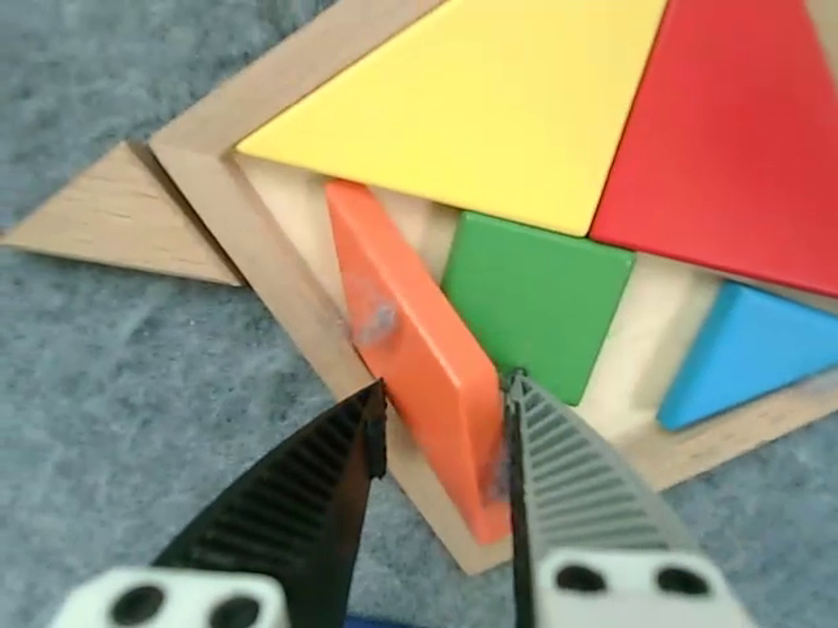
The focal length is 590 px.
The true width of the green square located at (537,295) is 3.4 centimeters.
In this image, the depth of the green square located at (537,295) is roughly 11.5 centimeters.
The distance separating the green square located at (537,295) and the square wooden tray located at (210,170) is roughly 6.6 centimeters.
